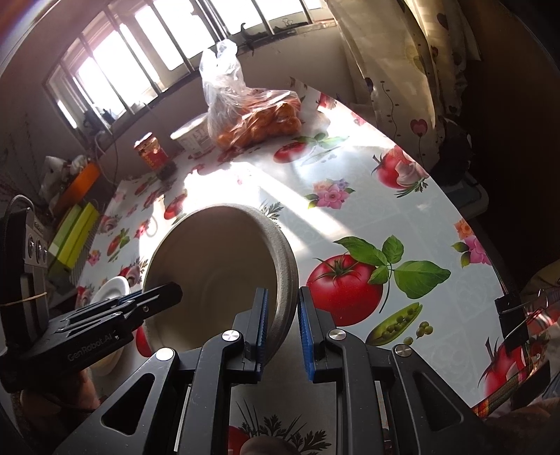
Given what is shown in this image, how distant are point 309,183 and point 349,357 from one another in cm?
24.4

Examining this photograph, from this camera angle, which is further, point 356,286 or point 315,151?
point 315,151

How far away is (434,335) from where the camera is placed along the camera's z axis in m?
0.121

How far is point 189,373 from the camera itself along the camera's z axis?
62 mm

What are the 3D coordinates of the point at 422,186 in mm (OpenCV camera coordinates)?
(159, -57, 196)

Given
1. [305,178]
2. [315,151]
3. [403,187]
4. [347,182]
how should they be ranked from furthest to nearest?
1. [315,151]
2. [305,178]
3. [347,182]
4. [403,187]

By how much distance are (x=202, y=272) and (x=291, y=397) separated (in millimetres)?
133

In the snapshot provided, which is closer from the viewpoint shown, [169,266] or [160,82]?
[169,266]

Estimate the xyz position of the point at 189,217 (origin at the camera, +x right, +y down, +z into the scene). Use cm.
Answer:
(-7.5, -1.7, 16.7)

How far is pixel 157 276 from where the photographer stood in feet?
0.533

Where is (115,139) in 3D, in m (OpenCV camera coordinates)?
(-0.645, -0.386, 0.599)

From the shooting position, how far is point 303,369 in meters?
0.148

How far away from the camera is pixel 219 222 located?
0.553ft

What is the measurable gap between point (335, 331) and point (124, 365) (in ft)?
1.033

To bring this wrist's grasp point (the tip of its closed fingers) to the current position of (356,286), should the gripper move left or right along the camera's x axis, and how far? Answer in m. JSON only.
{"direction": "right", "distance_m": 0.066}

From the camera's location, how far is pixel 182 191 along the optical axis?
0.423 m

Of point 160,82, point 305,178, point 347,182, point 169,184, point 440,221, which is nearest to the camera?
point 440,221

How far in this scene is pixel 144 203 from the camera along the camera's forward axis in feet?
1.644

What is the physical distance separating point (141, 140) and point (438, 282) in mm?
667

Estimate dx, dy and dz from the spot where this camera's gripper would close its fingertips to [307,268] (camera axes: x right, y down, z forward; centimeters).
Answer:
(2.6, -0.7, 7.6)

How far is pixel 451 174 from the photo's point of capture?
18.69 inches

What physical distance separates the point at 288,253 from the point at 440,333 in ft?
0.445

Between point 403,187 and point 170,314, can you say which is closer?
point 170,314

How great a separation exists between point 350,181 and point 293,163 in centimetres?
10.8

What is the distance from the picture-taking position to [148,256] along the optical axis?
1.087ft

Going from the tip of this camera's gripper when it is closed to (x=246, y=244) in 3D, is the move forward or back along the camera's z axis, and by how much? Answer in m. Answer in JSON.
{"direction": "forward", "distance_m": 0.040}

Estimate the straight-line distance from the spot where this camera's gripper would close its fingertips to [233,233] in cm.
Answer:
6.8
